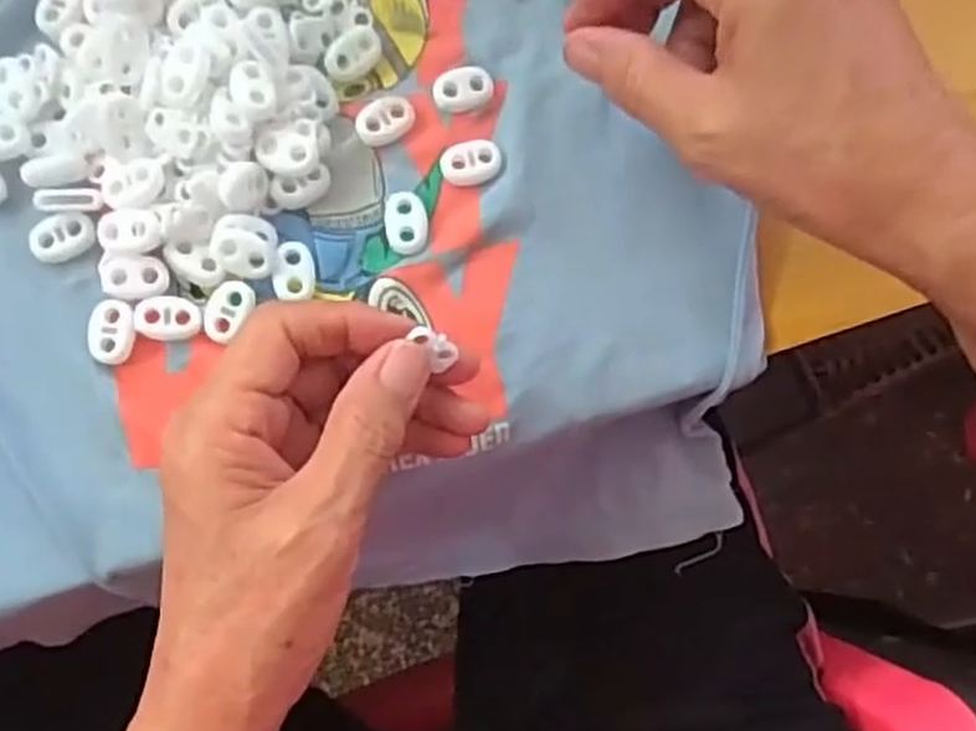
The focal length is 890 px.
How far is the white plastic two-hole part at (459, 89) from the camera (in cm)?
33.2
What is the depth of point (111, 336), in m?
0.31
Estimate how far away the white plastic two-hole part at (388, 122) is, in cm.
32.9
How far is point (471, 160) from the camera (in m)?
0.33
